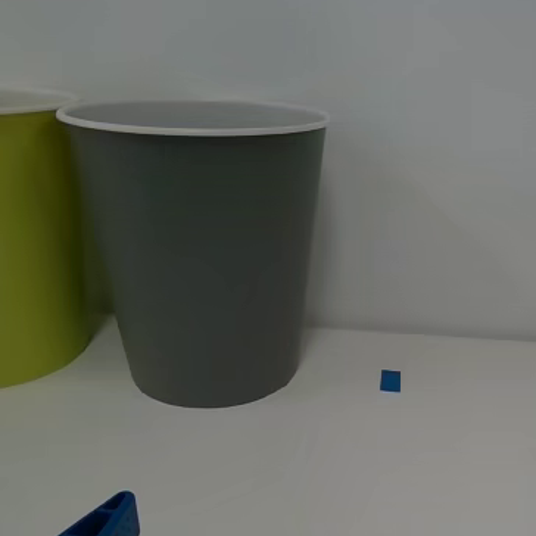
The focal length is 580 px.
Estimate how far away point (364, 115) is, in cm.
53.1
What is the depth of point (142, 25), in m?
0.52
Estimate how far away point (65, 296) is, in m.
0.54
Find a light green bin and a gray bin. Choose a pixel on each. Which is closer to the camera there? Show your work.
Light green bin: pixel (34, 246), depth ≈ 48.8 cm
Gray bin: pixel (212, 261), depth ≈ 42.3 cm
Comparison: 42.3 < 48.8
Answer: gray bin
